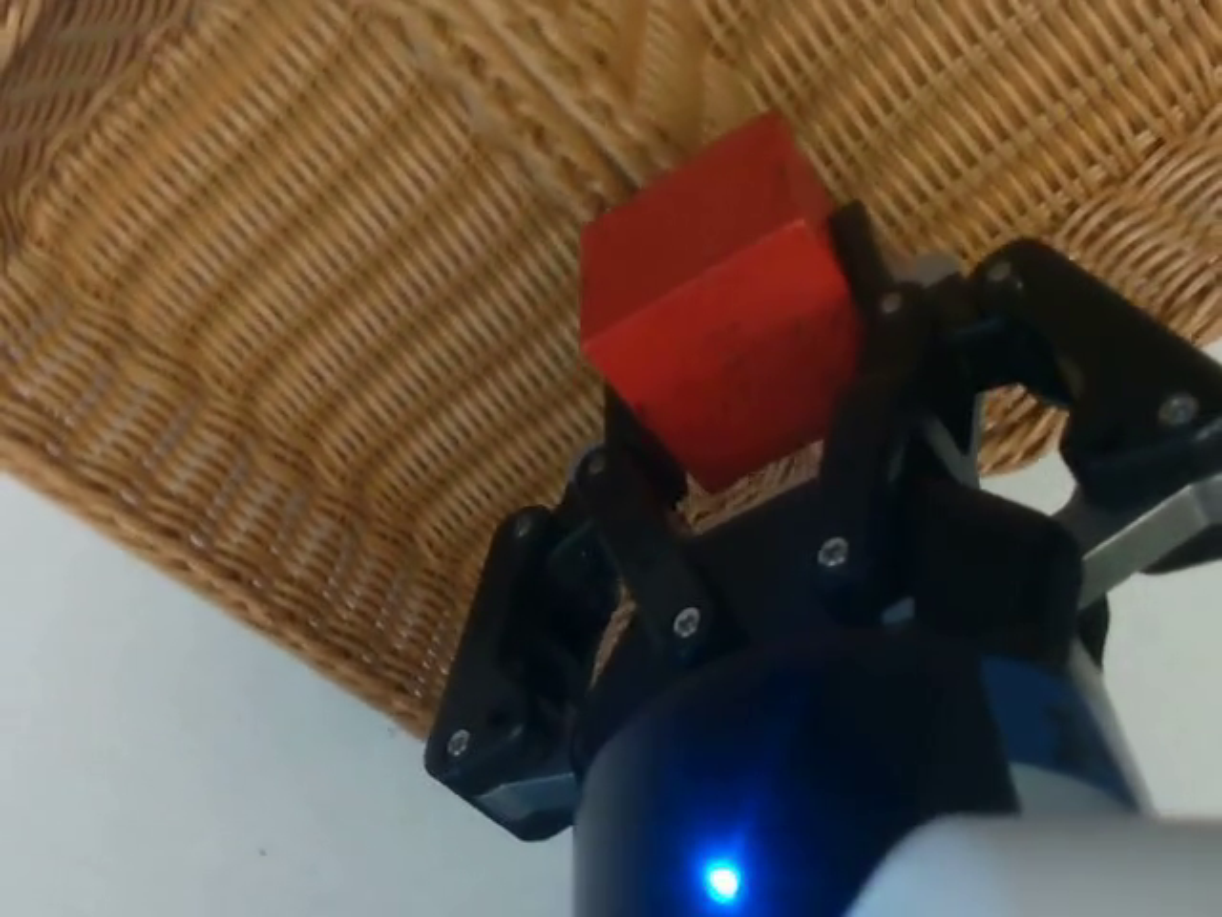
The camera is 33.5 cm above the tabletop.
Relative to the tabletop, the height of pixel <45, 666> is 0.0 cm.
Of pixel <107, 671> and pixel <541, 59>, pixel <541, 59> is higher.
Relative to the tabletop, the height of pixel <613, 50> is 4.5 cm.
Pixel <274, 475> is 1.7 cm above the tabletop.
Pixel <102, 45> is 1.8 cm above the tabletop.
